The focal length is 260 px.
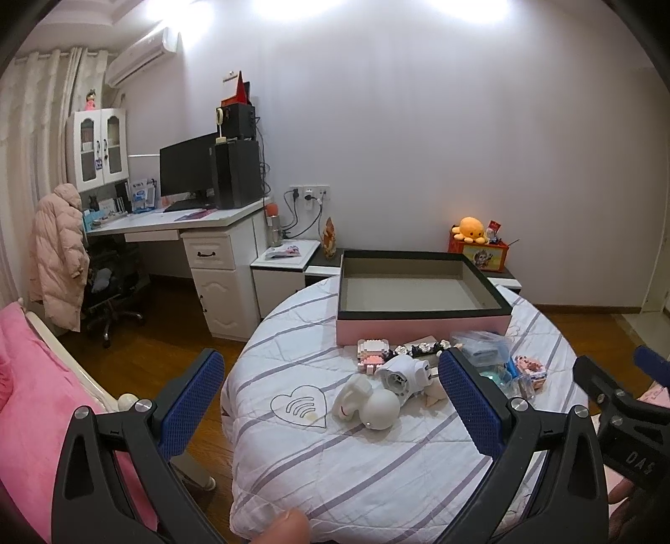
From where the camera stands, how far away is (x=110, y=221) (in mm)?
1471

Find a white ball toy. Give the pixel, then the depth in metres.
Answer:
(378, 408), 0.232 metres

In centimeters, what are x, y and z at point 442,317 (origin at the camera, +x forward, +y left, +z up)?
(33.9, -16.1, -5.9)

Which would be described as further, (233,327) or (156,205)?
(156,205)

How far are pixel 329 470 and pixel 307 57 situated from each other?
1734 millimetres

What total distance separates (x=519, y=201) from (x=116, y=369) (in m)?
2.675

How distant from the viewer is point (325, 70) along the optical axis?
1133 mm

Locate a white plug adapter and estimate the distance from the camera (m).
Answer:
(403, 372), 0.261 m

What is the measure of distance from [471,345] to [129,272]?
6.475 ft

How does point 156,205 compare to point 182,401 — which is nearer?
point 182,401

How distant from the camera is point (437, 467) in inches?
7.27

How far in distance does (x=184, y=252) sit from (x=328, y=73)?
1.727m

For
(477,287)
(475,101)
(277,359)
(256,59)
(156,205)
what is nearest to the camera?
(277,359)

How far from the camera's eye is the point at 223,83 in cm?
104.6

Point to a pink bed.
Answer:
(33, 401)

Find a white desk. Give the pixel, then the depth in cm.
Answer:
(201, 234), 112.3 cm

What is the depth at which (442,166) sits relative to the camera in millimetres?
1268

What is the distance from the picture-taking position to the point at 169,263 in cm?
200.9

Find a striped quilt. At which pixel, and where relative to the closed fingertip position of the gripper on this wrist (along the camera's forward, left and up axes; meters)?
[355,469], offset (0.065, -0.026, -0.150)

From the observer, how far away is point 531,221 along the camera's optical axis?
1257mm

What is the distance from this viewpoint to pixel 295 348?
14.18 inches

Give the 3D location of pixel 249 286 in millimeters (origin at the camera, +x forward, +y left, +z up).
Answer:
(1342, 427, -58)
